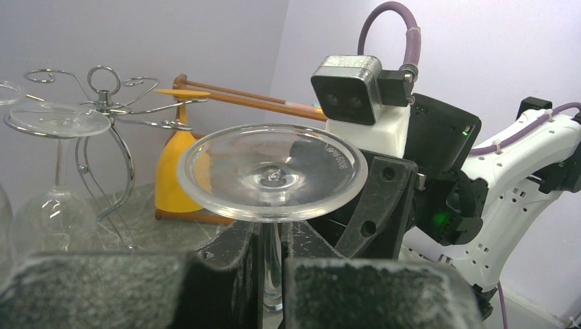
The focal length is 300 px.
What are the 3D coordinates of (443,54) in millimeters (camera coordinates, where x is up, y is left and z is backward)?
(276, -380, -724)

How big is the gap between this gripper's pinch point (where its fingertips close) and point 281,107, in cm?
56.8

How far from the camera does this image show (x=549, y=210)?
664 millimetres

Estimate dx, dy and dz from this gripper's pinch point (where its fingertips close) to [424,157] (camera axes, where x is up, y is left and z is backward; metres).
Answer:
(0.025, -0.117, -0.093)

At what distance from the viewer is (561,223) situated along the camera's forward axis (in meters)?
0.657

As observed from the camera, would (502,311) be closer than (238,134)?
No

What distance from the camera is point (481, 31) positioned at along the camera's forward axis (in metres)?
0.671

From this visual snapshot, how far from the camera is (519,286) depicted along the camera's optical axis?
0.726 meters

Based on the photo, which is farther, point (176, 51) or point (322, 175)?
point (176, 51)

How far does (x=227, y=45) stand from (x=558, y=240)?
950mm

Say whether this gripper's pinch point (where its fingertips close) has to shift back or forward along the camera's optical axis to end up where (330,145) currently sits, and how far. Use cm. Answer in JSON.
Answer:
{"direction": "back", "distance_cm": 2.6}

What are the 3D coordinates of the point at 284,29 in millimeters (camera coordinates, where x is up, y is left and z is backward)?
(452, 17, -970)

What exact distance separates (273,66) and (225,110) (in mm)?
240

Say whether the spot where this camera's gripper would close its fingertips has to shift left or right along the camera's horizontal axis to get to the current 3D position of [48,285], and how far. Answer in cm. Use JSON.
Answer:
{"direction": "left", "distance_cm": 2.0}

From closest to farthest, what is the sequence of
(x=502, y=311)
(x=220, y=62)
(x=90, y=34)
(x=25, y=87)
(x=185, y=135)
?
(x=185, y=135)
(x=25, y=87)
(x=90, y=34)
(x=502, y=311)
(x=220, y=62)

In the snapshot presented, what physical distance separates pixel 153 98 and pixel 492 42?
0.805 meters

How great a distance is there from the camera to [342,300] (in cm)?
3.1

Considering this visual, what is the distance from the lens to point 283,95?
1.026 meters

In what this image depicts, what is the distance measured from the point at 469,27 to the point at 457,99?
166 mm

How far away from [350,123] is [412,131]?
0.239 ft

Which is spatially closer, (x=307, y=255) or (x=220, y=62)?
(x=307, y=255)

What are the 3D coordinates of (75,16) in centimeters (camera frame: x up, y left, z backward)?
(27.7, 39.5, -53.8)

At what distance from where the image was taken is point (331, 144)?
0.124 meters

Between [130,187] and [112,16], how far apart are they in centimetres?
41.0

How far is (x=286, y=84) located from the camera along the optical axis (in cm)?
100.7

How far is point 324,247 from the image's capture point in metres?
0.083

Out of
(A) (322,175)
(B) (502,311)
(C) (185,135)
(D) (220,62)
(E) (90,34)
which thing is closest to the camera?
(A) (322,175)
